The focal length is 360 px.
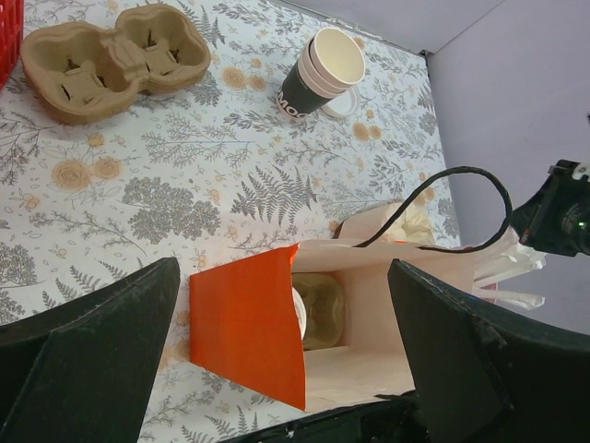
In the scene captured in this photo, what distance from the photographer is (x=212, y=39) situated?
57.6 cm

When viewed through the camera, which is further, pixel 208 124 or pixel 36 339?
pixel 208 124

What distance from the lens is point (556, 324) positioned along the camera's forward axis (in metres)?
0.656

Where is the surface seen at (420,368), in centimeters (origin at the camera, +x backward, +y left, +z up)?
(-11.6, -4.3, -4.6)

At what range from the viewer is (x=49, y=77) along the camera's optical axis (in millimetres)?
386

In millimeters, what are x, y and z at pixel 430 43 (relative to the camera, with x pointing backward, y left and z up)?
(-863, -343, 436)

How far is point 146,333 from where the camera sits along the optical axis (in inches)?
4.55

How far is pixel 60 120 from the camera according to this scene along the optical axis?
0.438 m

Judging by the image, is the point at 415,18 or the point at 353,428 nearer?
the point at 353,428

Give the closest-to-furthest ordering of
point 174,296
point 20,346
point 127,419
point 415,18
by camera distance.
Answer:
point 20,346 → point 127,419 → point 174,296 → point 415,18

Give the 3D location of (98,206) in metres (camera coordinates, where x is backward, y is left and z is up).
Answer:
(-0.439, 0.232, 0.023)

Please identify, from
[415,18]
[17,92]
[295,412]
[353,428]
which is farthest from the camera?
[415,18]

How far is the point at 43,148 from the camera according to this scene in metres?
0.423

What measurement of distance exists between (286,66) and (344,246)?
45.9cm

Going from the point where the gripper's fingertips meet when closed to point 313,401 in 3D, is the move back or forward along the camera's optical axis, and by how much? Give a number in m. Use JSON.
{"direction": "forward", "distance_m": 0.093}

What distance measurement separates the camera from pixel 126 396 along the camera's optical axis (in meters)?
0.102

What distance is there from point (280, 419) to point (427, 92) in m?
0.752

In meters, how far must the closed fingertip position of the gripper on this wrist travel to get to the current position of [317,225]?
0.451

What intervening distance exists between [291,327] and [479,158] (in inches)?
28.18

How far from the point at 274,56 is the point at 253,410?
563 mm

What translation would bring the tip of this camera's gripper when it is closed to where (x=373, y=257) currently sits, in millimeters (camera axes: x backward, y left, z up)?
(-242, -94, -18)

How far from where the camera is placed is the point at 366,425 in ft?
1.829

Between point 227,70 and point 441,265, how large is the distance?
1.437 feet

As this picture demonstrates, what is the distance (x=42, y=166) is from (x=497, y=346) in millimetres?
486

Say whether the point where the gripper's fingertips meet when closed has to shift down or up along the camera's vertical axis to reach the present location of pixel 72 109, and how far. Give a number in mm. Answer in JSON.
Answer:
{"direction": "up", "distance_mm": 142}

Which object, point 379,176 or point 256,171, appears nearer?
point 256,171

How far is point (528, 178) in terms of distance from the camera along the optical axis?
2.302 feet
